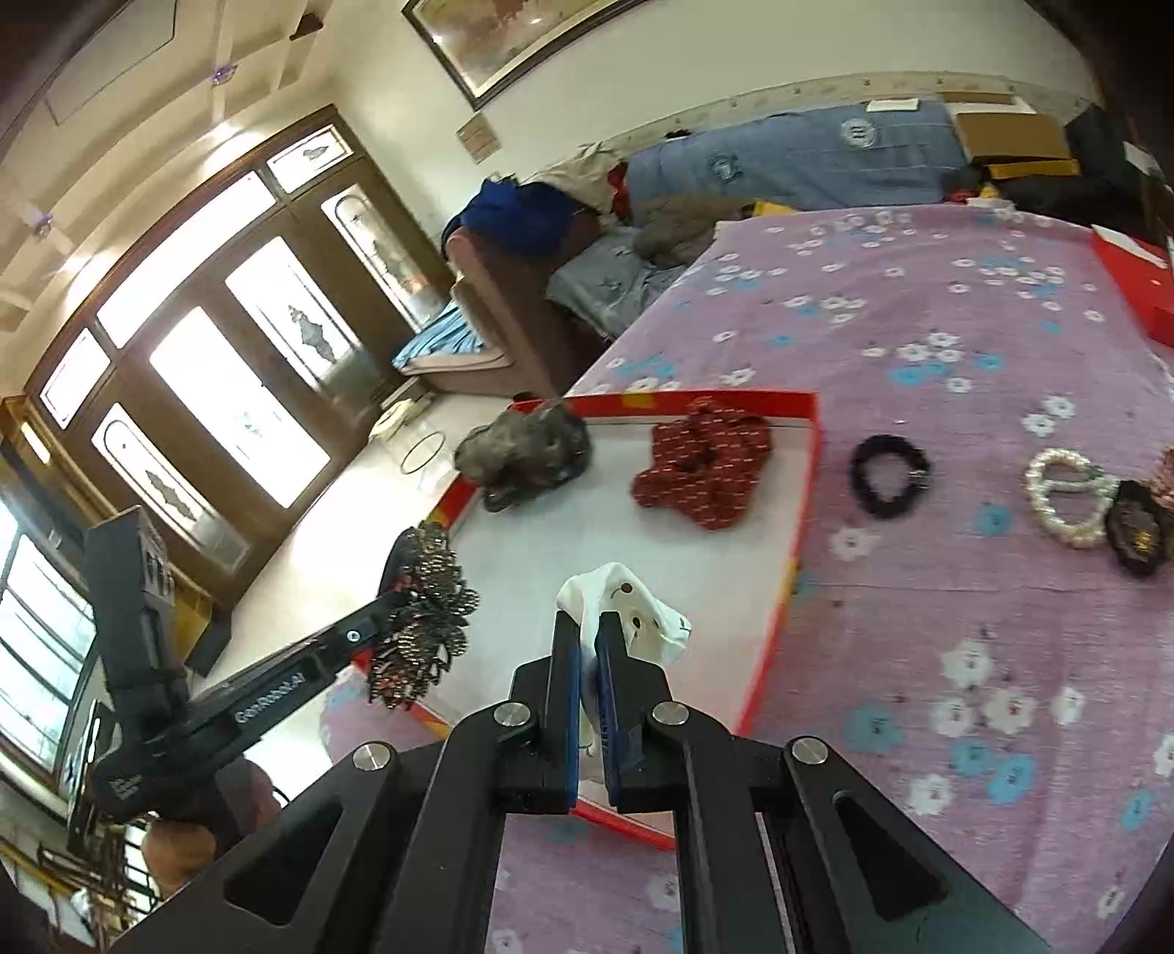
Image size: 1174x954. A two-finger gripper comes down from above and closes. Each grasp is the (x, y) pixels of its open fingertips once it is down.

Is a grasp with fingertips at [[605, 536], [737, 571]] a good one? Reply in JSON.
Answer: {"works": false, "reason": "misses"}

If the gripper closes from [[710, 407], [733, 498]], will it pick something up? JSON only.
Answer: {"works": false, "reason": "slips"}

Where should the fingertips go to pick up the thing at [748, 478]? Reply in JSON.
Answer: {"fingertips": [[649, 457], [776, 476]]}

